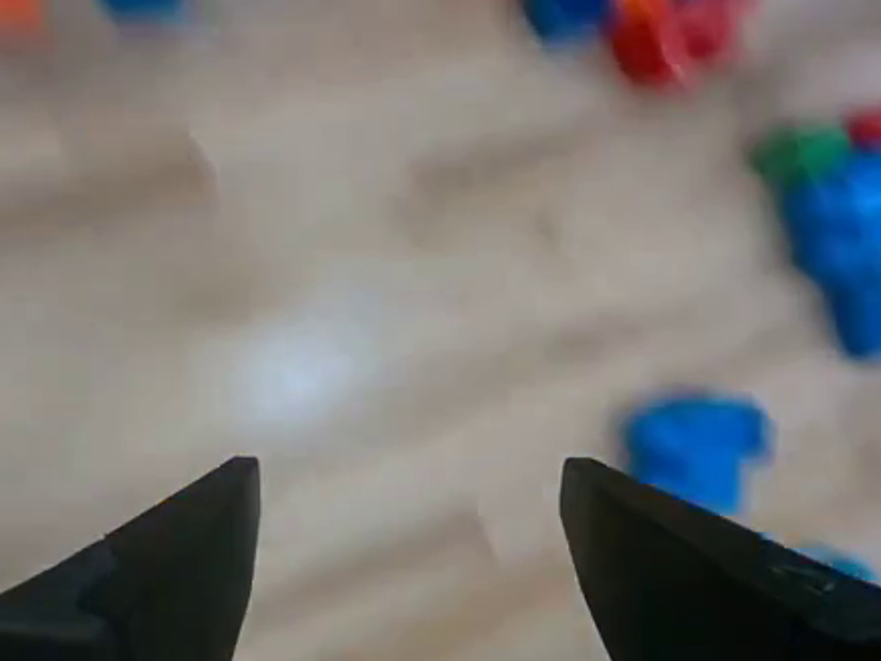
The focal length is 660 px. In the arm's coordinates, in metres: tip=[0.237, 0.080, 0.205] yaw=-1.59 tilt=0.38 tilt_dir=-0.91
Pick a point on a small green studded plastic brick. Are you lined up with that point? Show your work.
Small green studded plastic brick: pixel (803, 150)
Where the gripper would land: (245, 359)
Error right in the picture ≈ 0.300 m
Error up in the picture ≈ 0.110 m
Picture right, in the arm's axes = (cos(yaw), sin(yaw)) = (cos(-1.59), sin(-1.59)) = (-0.019, -1.000)
Picture up, in the arm's axes = (-sin(yaw), cos(yaw)) = (1.000, -0.019)
Move = error right × picture right + error up × picture up = 0.300 × (-0.019, -1.000) + 0.110 × (1.000, -0.019) = (0.104, -0.302) m
New position = tip + move = (0.237, 0.080) + (0.104, -0.302) = (0.341, -0.222) m
Length of the move = √(0.104² + (-0.302)²) = 0.319 m
Lined up (within 0.02 m)? 0.319 ≥ 0.02, so no
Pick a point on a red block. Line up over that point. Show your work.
Red block: pixel (879, 123)
Where the gripper would land: (245, 359)
Error right in the picture ≈ 0.368 m
Error up in the picture ≈ 0.130 m
Picture right, in the arm's axes = (cos(yaw), sin(yaw)) = (cos(-1.59), sin(-1.59)) = (-0.019, -1.000)
Picture up, in the arm's axes = (-sin(yaw), cos(yaw)) = (1.000, -0.019)
Move = error right × picture right + error up × picture up = 0.368 × (-0.019, -1.000) + 0.130 × (1.000, -0.019) = (0.123, -0.370) m
New position = tip + move = (0.237, 0.080) + (0.123, -0.370) = (0.360, -0.290) m
Length of the move = √(0.123² + (-0.370)²) = 0.390 m
Lined up already (within 0.02 m)? 0.390 ≥ 0.02, so no
